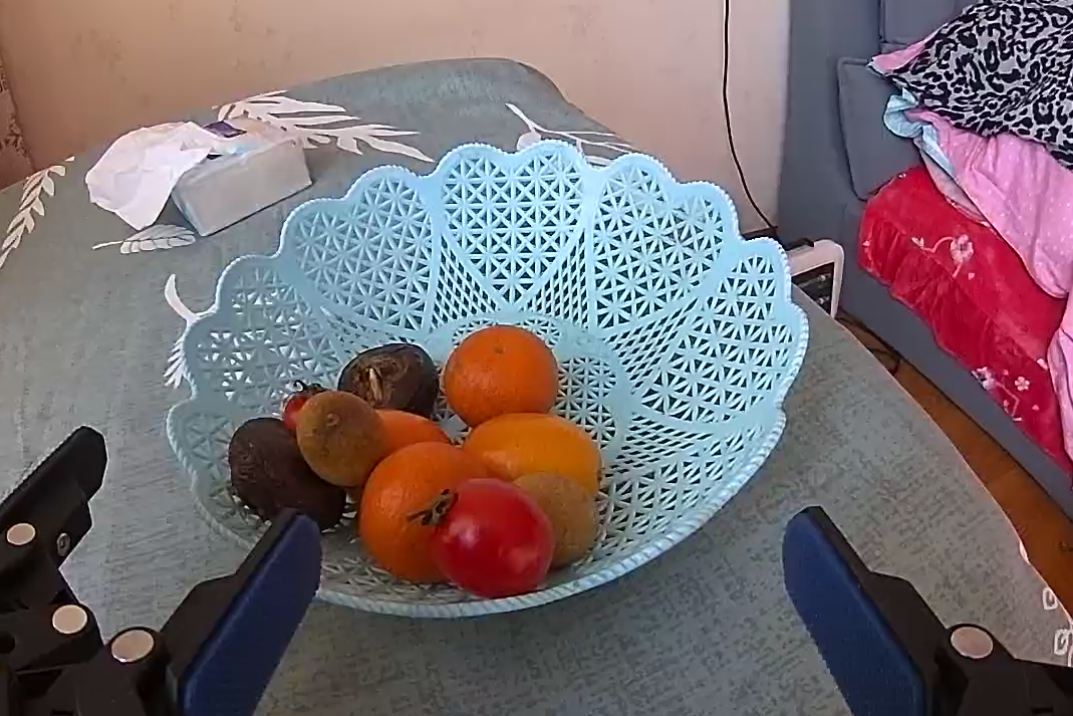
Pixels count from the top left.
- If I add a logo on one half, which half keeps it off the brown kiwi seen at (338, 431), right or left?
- Right
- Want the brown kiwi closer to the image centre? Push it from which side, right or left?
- Left
